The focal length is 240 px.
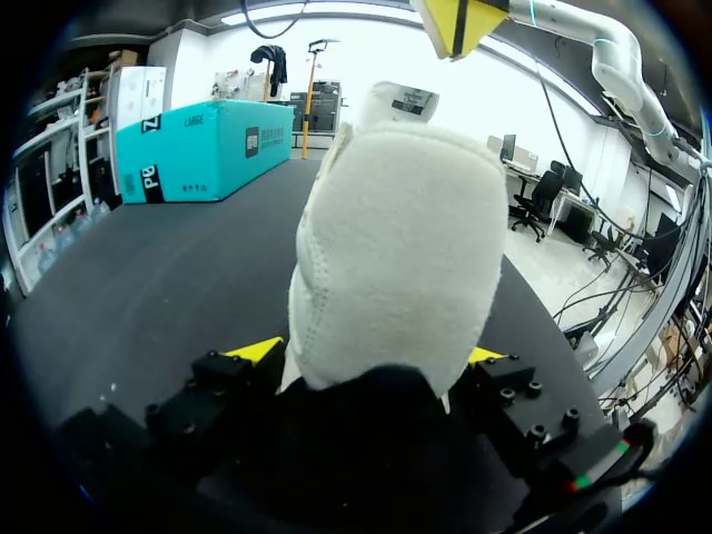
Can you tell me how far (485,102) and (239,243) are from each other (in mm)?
3605

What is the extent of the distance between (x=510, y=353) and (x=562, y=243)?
3967 millimetres

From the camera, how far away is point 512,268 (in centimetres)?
24.5

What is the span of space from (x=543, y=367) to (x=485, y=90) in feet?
11.932

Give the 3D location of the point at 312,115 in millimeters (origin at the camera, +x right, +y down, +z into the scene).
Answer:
(-551, -1645, 2221)

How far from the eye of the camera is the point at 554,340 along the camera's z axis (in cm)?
14.7

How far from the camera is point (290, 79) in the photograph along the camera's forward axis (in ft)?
6.881

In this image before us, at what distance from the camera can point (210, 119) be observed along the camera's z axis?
0.228 m

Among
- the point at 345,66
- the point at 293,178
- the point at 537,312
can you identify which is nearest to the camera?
the point at 537,312

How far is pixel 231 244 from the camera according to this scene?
21.2 centimetres

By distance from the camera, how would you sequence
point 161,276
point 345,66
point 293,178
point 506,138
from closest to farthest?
point 161,276, point 293,178, point 345,66, point 506,138

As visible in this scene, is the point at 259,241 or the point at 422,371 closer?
the point at 422,371

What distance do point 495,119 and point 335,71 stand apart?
2284 mm

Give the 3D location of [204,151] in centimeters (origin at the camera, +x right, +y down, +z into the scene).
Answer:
(-22.6, -15.8, 25.4)

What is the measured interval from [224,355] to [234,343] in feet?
0.181

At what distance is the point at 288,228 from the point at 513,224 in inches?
124.45

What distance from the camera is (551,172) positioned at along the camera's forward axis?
1.938m

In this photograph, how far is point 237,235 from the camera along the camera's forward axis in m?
0.228

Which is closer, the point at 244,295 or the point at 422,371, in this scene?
the point at 422,371

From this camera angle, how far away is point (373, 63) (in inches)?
83.59

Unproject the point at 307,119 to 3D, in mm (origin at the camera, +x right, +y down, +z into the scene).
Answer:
(-544, -1444, 2024)

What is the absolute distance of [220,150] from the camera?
26.8cm

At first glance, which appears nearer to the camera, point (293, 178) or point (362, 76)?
point (293, 178)
